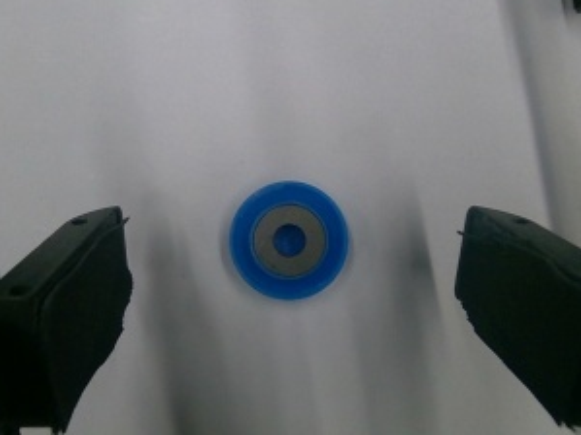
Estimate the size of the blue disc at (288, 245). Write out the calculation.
Real size ≈ 2.9 cm
Edge pixels: (288, 181), (288, 300)
Size in pixels = 300 - 181 = 119 px
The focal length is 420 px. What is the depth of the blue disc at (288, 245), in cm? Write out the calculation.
Depth = focal length * real size / size in pixels = 420 * 2.9 / 119 = 10.2 cm
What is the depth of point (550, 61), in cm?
11.2
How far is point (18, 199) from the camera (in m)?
0.113
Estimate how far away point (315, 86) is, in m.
0.113
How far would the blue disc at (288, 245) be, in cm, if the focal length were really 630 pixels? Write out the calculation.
Depth = focal length * real size / size in pixels = 630 * 2.9 / 119 = 15.4 cm
